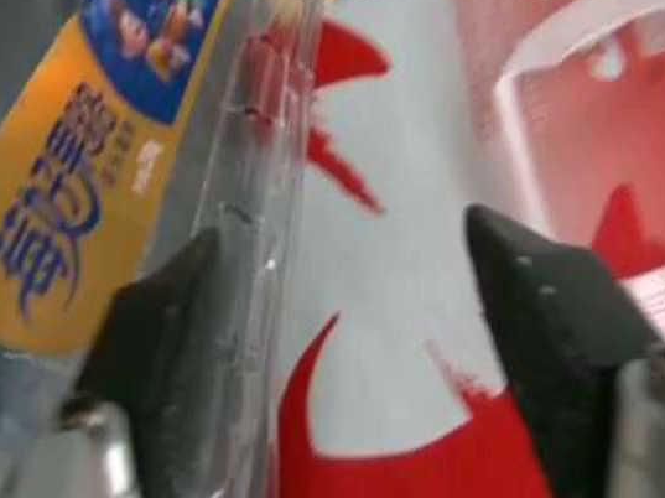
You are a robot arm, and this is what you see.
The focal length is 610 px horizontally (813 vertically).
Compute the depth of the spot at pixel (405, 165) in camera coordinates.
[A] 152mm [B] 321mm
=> B
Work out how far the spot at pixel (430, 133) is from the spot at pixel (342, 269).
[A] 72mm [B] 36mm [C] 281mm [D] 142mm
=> A
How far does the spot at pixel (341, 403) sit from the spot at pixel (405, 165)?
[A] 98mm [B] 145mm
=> A
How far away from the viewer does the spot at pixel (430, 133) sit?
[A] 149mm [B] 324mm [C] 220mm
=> B
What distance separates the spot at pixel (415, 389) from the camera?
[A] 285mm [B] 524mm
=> A
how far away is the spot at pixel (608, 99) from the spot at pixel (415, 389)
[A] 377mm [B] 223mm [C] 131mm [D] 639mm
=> C
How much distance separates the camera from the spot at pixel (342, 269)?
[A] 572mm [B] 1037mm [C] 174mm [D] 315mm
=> D
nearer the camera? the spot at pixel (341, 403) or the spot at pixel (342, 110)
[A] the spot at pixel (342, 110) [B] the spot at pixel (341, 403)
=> B
